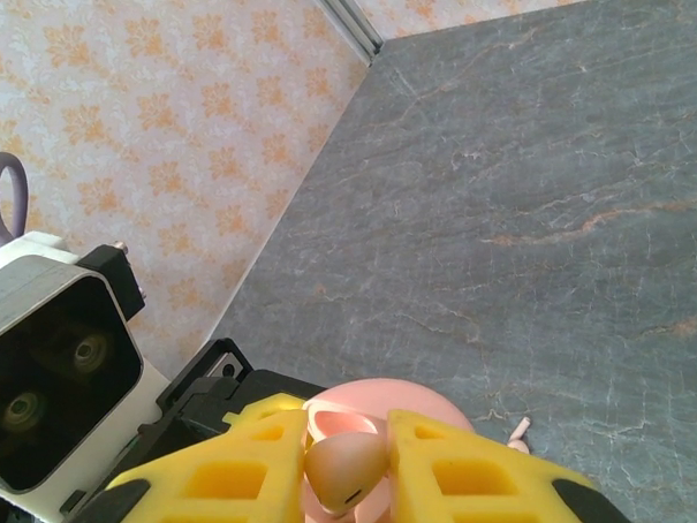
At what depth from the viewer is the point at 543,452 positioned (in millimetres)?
330

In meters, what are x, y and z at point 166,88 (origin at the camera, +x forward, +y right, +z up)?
(0.641, -0.261, 0.248)

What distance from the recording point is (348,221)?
0.602 metres

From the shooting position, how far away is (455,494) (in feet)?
0.234

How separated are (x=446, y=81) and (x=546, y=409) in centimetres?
44.6

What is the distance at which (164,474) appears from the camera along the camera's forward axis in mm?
65

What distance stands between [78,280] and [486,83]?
553 mm

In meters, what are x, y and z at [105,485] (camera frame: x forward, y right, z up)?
(0.127, -0.069, -0.064)

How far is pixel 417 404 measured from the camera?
10.0cm

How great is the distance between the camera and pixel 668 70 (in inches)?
15.95

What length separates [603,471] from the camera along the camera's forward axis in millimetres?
301

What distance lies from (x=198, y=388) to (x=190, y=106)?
614mm

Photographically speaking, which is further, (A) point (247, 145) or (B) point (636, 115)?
(A) point (247, 145)

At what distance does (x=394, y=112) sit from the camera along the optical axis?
65.1 cm

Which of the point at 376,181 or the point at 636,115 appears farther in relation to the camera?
the point at 376,181

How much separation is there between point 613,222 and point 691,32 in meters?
0.203

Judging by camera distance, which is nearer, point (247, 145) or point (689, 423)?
point (689, 423)

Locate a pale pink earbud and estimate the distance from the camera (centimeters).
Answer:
[347,475], 8.1 centimeters
